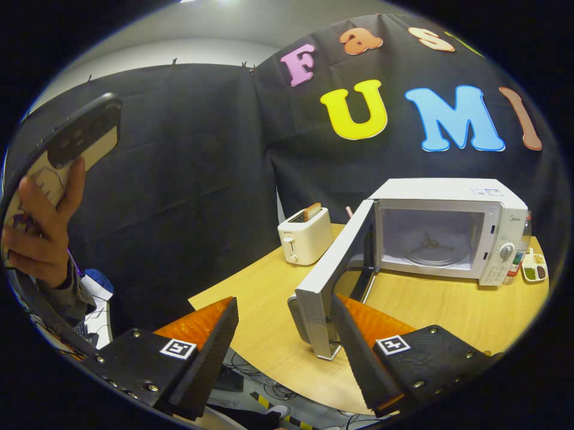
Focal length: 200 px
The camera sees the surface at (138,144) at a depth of 25 inches.
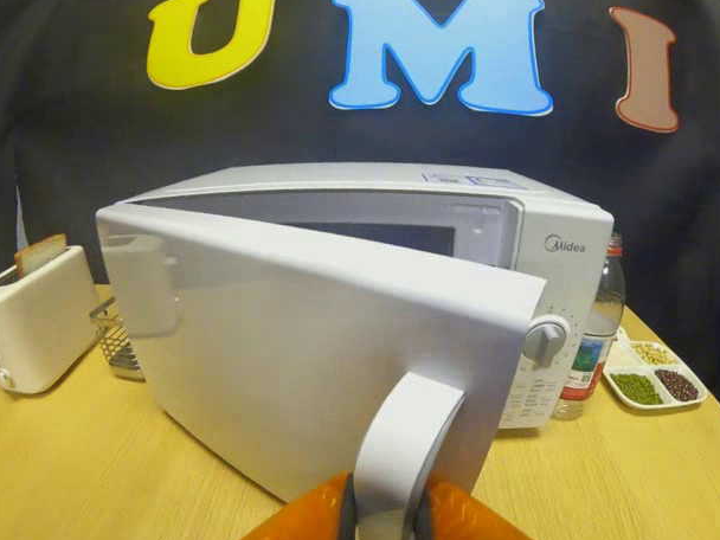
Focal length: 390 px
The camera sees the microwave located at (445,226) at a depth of 10 inches.
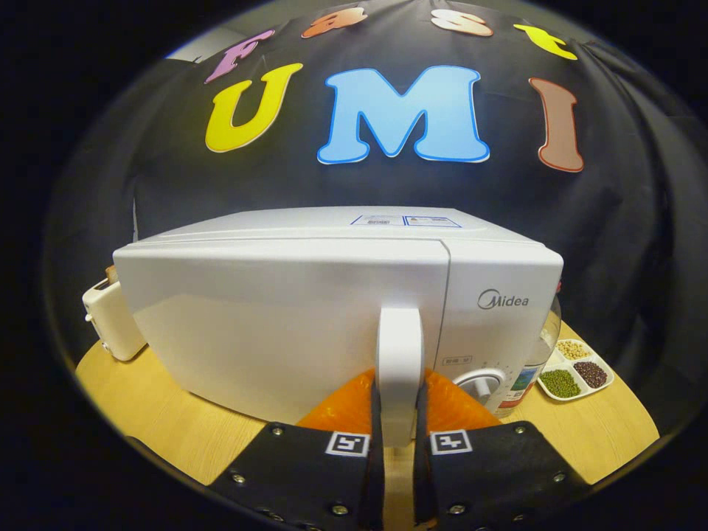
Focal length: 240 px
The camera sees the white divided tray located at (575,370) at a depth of 8 inches.
